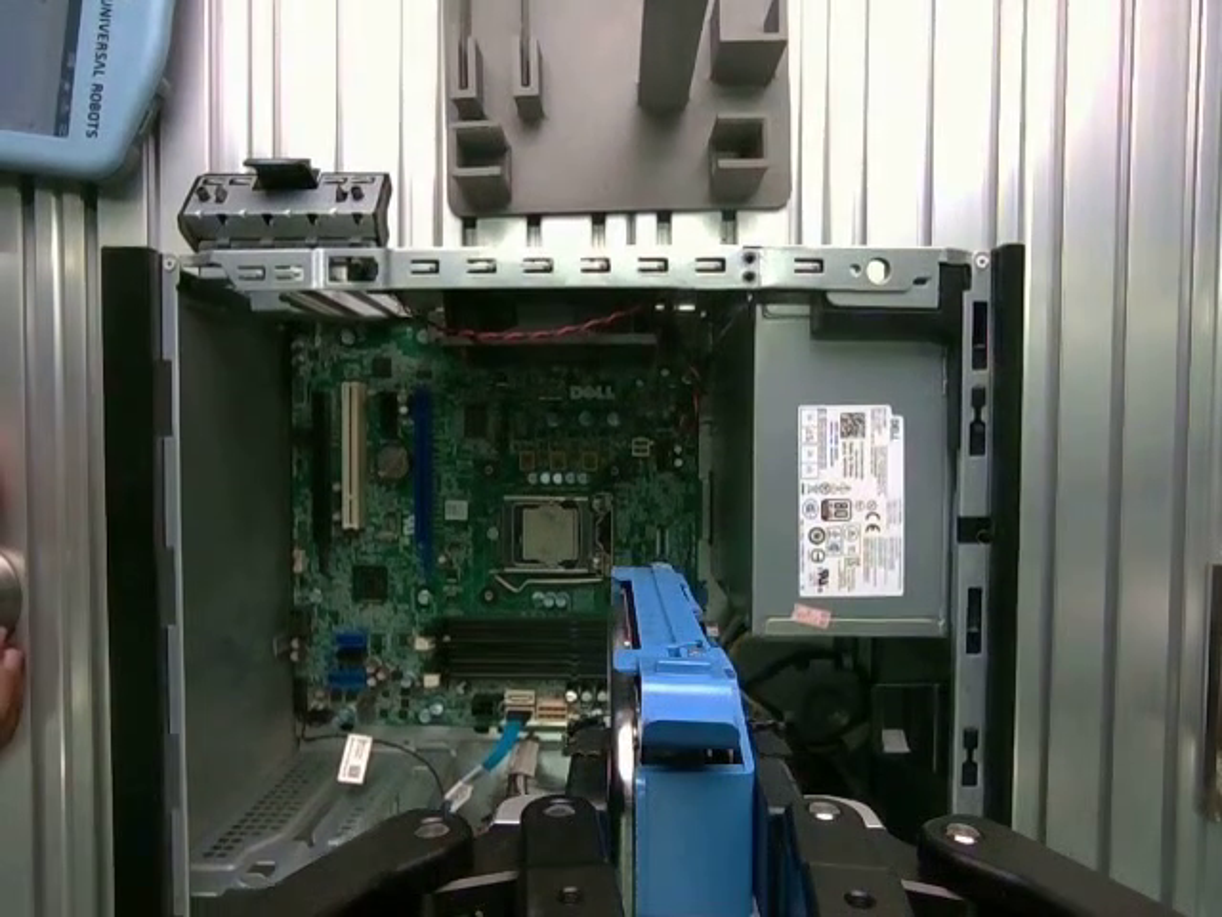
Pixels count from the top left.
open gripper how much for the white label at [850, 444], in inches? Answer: About 1.6 inches across.
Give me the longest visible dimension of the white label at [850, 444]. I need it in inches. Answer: Around 3.0 inches, longest side.
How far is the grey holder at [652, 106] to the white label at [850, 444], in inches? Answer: The distance is about 10.5 inches.
